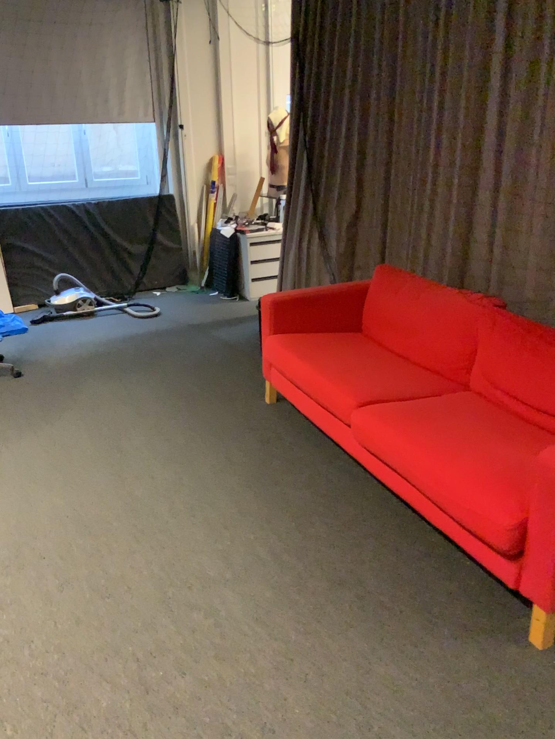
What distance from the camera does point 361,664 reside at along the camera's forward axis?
1.80m

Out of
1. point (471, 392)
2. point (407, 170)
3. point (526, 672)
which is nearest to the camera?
point (526, 672)

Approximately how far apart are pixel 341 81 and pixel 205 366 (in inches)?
82.2

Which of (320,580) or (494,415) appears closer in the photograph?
(320,580)

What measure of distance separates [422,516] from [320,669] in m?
0.74

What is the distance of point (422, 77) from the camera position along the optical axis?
11.3 feet

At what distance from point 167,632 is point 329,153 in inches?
130

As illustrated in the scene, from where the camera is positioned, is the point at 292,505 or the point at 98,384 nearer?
the point at 292,505

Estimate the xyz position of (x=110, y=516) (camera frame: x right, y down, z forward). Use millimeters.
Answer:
(-684, 639, 2508)

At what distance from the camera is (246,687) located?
1.73 m

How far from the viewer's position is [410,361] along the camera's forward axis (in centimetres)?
306

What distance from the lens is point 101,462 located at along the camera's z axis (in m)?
2.92

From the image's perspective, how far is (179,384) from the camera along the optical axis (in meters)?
3.80

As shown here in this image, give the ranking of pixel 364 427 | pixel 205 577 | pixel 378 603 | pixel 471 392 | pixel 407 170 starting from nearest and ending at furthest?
1. pixel 378 603
2. pixel 205 577
3. pixel 364 427
4. pixel 471 392
5. pixel 407 170

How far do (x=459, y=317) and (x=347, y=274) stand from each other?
159 centimetres

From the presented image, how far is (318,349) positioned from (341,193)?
151 cm

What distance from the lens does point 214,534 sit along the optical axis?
2.40 metres

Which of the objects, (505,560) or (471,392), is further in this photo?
(471,392)

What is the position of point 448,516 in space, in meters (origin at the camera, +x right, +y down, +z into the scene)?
(0.59, 0.53, 2.08)

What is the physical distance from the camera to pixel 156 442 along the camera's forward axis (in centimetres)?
310

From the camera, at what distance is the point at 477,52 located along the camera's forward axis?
307 cm

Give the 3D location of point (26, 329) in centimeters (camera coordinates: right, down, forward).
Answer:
(-199, -26, 484)

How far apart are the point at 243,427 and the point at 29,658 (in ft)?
5.25
